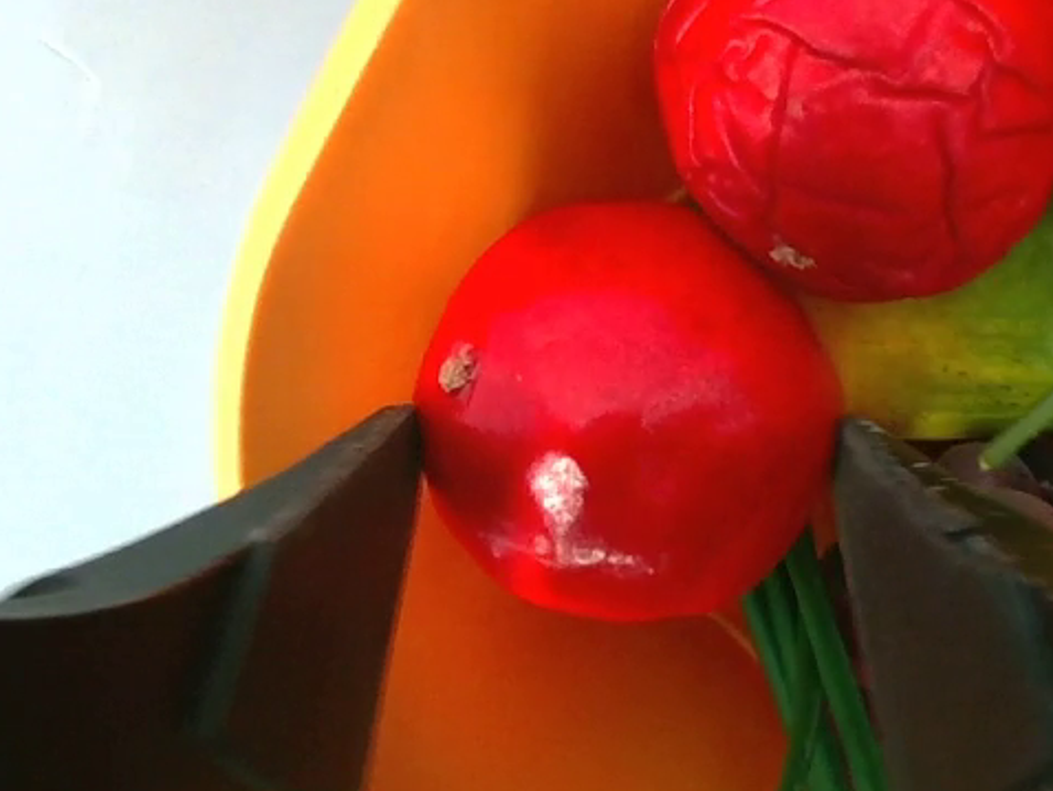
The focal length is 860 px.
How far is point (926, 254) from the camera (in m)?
0.124
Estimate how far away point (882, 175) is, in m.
0.119
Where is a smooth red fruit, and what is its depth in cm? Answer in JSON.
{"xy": [622, 413], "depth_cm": 12.0}
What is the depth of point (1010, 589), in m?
0.077
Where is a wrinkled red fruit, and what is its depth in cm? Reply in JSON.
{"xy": [873, 73], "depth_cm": 11.5}
